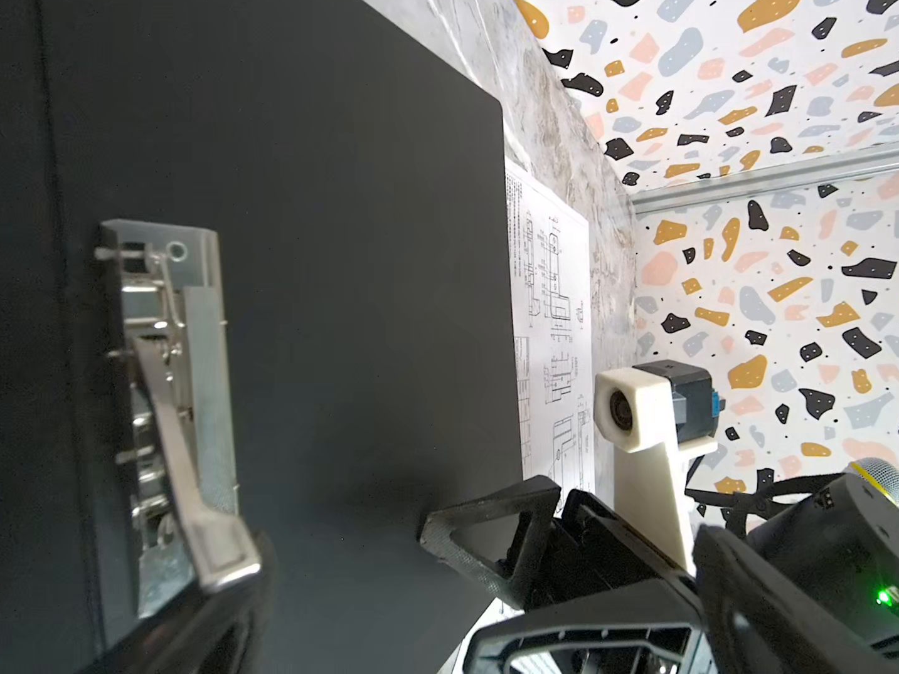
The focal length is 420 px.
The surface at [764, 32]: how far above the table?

About 17.4 centimeters.

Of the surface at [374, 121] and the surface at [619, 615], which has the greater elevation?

The surface at [619, 615].

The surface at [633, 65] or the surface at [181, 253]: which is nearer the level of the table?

The surface at [181, 253].

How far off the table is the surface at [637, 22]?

About 7.2 centimeters.

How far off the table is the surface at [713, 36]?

About 13.2 centimeters.

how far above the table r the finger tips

About 8.8 centimeters.

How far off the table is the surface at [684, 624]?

About 11.9 centimeters.

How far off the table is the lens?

About 13.9 centimeters.

